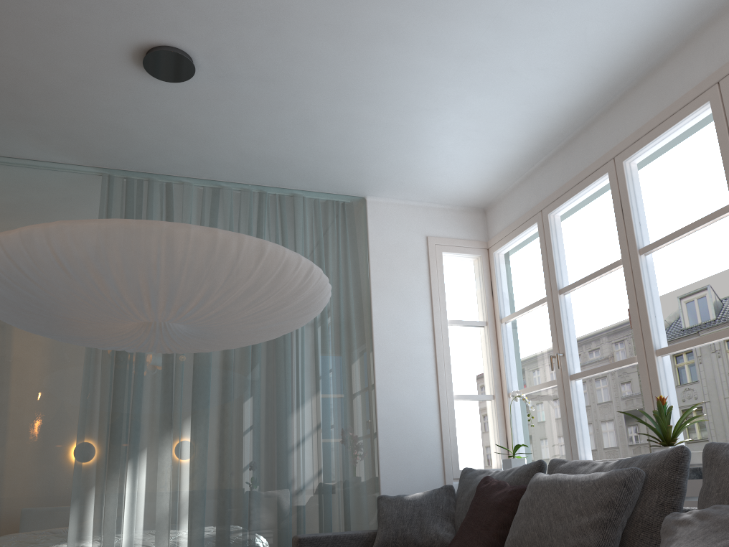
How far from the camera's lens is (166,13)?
2.82 m

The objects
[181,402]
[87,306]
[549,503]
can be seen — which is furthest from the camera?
[181,402]

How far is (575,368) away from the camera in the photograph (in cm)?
3660

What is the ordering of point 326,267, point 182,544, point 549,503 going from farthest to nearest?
point 326,267, point 182,544, point 549,503

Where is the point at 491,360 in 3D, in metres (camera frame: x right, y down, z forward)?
(0.90, 0.61, 4.45)

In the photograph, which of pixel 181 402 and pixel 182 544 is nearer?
pixel 182 544

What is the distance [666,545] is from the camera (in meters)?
1.81

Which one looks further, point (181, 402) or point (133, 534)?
point (181, 402)

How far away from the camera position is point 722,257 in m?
24.9

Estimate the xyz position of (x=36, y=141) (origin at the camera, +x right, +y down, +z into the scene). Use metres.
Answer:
(-1.88, -0.75, 3.70)

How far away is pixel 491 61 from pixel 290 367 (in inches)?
83.1

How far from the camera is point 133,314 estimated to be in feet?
7.74

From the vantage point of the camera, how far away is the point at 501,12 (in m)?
2.90

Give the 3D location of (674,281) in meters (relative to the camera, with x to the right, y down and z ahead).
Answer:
(12.74, 0.35, 26.14)

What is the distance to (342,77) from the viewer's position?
3.28 metres

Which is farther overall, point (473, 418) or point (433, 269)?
point (473, 418)

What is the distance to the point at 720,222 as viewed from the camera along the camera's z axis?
25.0 metres

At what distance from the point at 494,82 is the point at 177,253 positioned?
6.66 feet

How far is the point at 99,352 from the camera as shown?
364cm

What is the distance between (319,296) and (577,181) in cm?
196

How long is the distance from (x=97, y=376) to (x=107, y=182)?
1218 millimetres

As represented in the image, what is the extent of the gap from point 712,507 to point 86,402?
310 cm

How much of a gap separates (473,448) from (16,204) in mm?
29359
